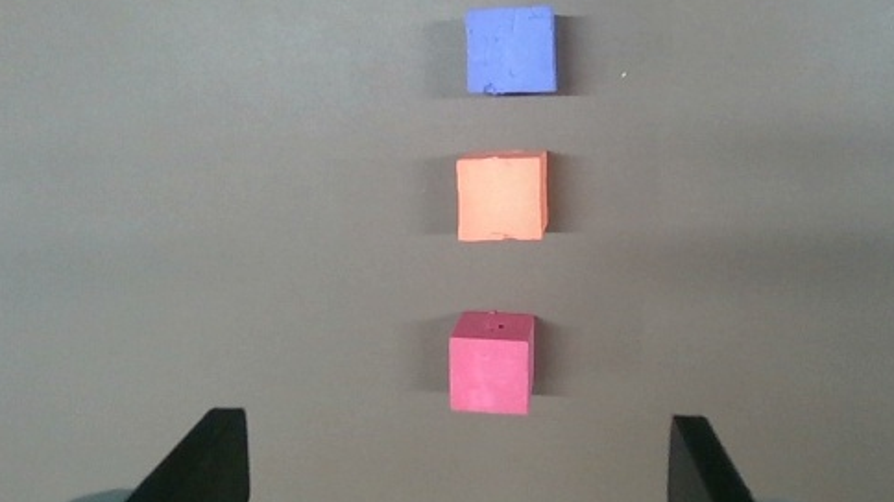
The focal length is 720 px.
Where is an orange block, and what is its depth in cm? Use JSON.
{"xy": [503, 198], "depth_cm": 51.9}
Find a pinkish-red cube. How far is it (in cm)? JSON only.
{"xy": [494, 364], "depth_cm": 54.0}
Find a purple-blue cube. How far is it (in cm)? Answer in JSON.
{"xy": [512, 50], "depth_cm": 50.4}
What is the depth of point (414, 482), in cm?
62.5
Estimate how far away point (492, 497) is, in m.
0.619
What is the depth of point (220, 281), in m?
0.617
